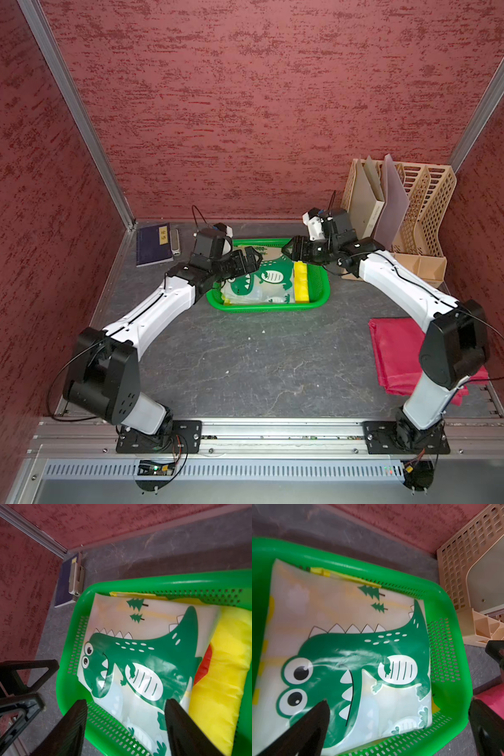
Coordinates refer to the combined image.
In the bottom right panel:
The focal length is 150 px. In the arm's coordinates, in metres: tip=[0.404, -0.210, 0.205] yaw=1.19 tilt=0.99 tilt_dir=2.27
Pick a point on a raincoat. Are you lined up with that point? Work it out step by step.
Raincoat: at (350, 653)
Spot straight below the gripper: (347, 695)
Error right in the image ≈ -0.005 m (measured in the arm's xy plane; from this camera angle, the point appears right of the landing spot)
Error up in the image ≈ 0.047 m
Image right, in the arm's axes = (cos(yaw), sin(yaw)) = (cos(1.19), sin(1.19)) = (0.372, 0.928)
Image up, in the arm's axes = (-sin(yaw), cos(yaw)) = (-0.928, 0.372)
Move = error right × image right + error up × image up = -0.005 × (0.372, 0.928) + 0.047 × (-0.928, 0.372) = (-0.045, 0.013) m
Target = tip + move = (0.404, -0.210) + (-0.045, 0.013) = (0.359, -0.197) m
Distance to move = √((-0.045)² + 0.013²) = 0.047 m
Lined up (within 0.02 m)? 0.047 ≥ 0.02, so no
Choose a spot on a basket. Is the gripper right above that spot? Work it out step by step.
Basket: at (449, 601)
Spot straight below the gripper: (347, 695)
Error right in the image ≈ 0.204 m
Error up in the image ≈ 0.176 m
Image right, in the arm's axes = (cos(yaw), sin(yaw)) = (cos(1.19), sin(1.19)) = (0.372, 0.928)
Image up, in the arm's axes = (-sin(yaw), cos(yaw)) = (-0.928, 0.372)
Move = error right × image right + error up × image up = 0.204 × (0.372, 0.928) + 0.176 × (-0.928, 0.372) = (-0.087, 0.255) m
Target = tip + move = (0.404, -0.210) + (-0.087, 0.255) = (0.317, 0.045) m
Distance to move = √((-0.087)² + 0.255²) = 0.269 m
Lined up (within 0.02 m)? 0.269 ≥ 0.02, so no
